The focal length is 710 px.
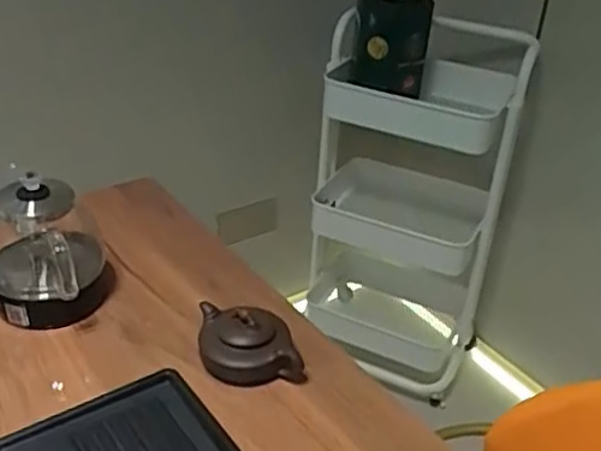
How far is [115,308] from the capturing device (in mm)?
913

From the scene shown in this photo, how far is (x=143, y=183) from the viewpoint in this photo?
1.16 m

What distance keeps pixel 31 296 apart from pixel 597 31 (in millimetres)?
1505

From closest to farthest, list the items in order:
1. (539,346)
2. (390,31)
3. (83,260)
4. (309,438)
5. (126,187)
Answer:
(309,438), (83,260), (126,187), (390,31), (539,346)

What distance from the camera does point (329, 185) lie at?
1.93m

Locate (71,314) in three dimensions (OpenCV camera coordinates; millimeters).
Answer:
(-282, 109, 866)

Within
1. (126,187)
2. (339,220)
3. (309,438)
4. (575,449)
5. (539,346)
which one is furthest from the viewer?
(539,346)

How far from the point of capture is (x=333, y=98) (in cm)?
169.7

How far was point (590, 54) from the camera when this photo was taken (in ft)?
5.92

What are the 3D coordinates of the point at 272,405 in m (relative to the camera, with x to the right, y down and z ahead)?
(-0.032, 0.203, 0.793)

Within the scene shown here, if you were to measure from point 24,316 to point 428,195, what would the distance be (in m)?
1.16

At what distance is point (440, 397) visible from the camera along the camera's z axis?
1.83 m

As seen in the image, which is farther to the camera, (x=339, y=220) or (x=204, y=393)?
(x=339, y=220)

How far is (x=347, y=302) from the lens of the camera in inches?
89.75

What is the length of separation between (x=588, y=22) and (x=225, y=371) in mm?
1398

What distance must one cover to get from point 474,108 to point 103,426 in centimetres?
108.9

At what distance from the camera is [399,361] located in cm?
186.4

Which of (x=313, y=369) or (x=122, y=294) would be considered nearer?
(x=313, y=369)

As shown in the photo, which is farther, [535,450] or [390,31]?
[390,31]

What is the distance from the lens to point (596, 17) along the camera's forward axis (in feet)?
5.71

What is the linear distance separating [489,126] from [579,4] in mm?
465

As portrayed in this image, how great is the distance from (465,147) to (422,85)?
0.22m

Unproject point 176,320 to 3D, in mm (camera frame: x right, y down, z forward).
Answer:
(-160, 122, 905)
